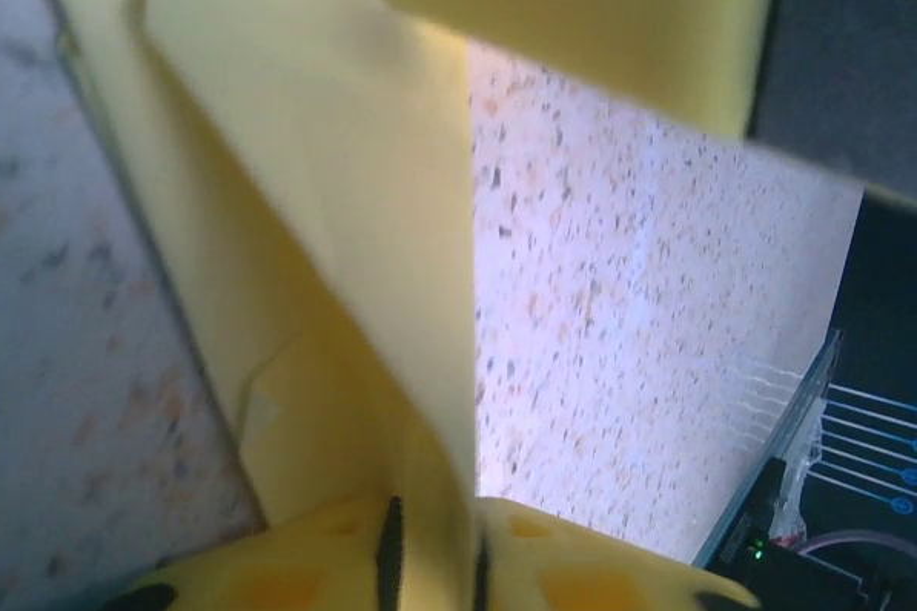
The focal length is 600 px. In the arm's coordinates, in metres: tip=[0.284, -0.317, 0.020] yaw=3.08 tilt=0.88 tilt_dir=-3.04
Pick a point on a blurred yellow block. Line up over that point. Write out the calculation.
Blurred yellow block: at (579, 14)
Going straight down, the gripper lands at: (433, 524)
Gap right in the image ≈ -0.012 m (as if seen from straight overhead; perspective puts the point's pixel right of the landing spot)
Gap up in the image ≈ 0.069 m
Image right, in the arm's axes = (cos(yaw), sin(yaw)) = (cos(3.08), sin(3.08)) = (-0.998, 0.062)
Image up, in the arm's axes = (-sin(yaw), cos(yaw)) = (-0.062, -0.998)
Move = gap right * image right + gap up * image up = -0.012 * (-0.998, 0.062) + 0.069 * (-0.062, -0.998) = (0.008, -0.070) m
Target = tip + move = (0.284, -0.317) + (0.008, -0.070) = (0.292, -0.387) m
Length of the move = sqrt(0.008^2 + (-0.070)^2) = 0.070 m
Lined up to begin with (within 0.02 m)? 0.070 >= 0.02, so no
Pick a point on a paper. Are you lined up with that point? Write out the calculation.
Paper: at (318, 168)
Going straight down, the gripper lands at: (433, 524)
Gap right in the image ≈ -0.013 m
Gap up in the image ≈ 0.055 m
Image right, in the arm's axes = (cos(yaw), sin(yaw)) = (cos(3.08), sin(3.08)) = (-0.998, 0.062)
Image up, in the arm's axes = (-sin(yaw), cos(yaw)) = (-0.062, -0.998)
Move = gap right * image right + gap up * image up = -0.013 * (-0.998, 0.062) + 0.055 * (-0.062, -0.998) = (0.010, -0.056) m
Target = tip + move = (0.284, -0.317) + (0.010, -0.056) = (0.294, -0.373) m
Length of the move = sqrt(0.010^2 + (-0.056)^2) = 0.057 m
Lined up (within 0.02 m)? 0.057 >= 0.02, so no
